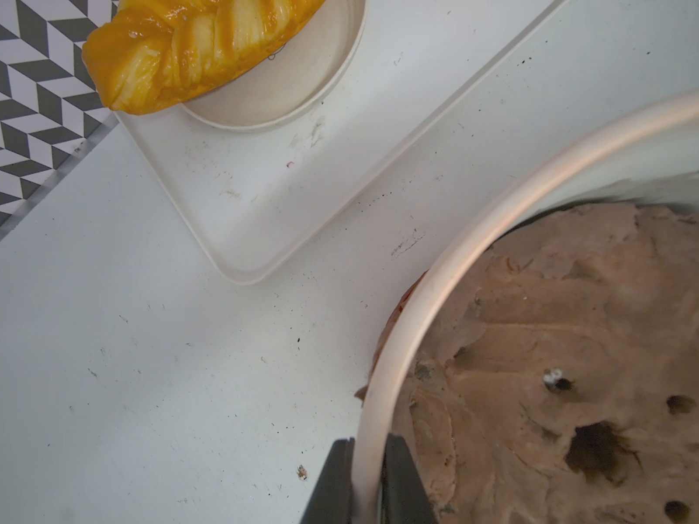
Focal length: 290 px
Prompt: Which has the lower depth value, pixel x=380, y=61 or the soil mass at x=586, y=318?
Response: the soil mass at x=586, y=318

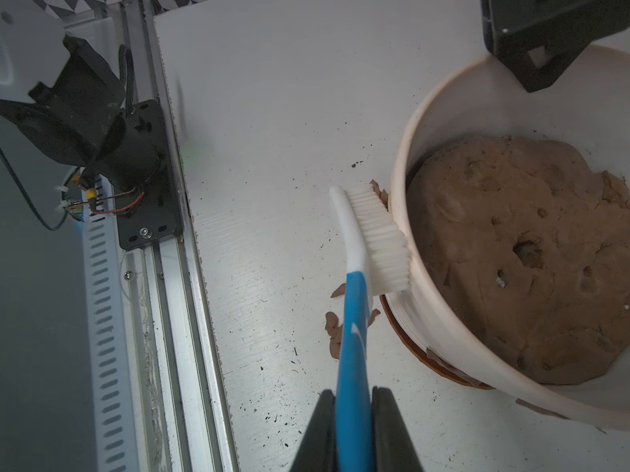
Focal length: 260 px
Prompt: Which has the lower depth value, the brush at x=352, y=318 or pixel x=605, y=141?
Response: the brush at x=352, y=318

